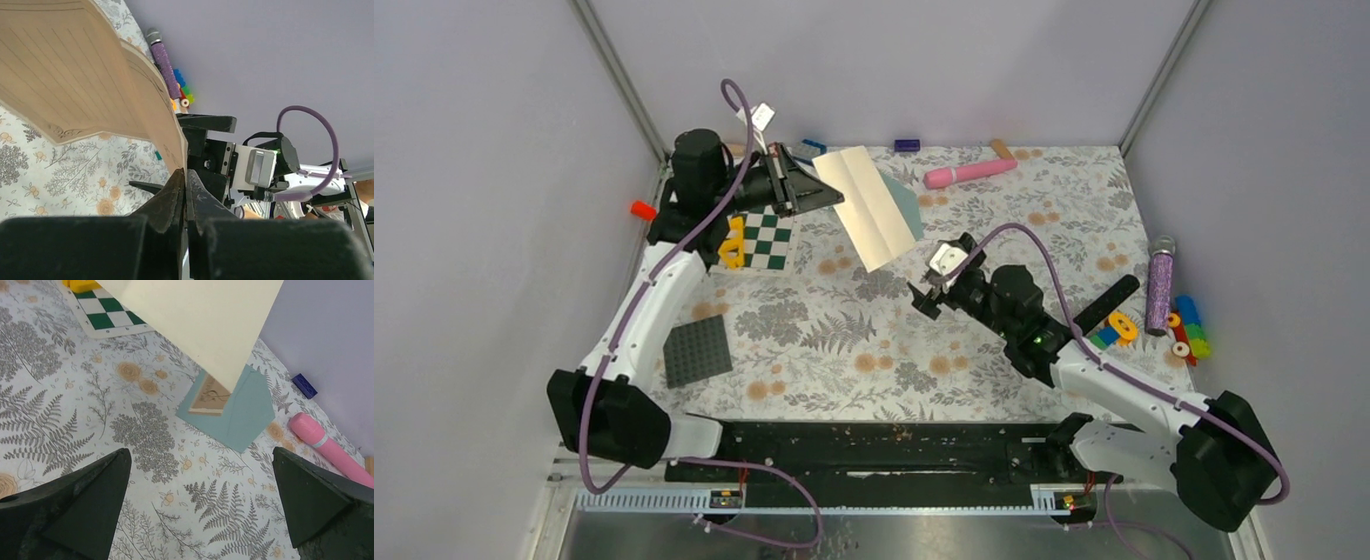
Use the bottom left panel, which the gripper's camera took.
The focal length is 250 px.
| the flat grey-teal paper envelope at x=244, y=414 left-right relation to gripper | right |
| remaining stroke from the gripper tips to the flat grey-teal paper envelope at x=244, y=414 (centimetres) | 23.3 |
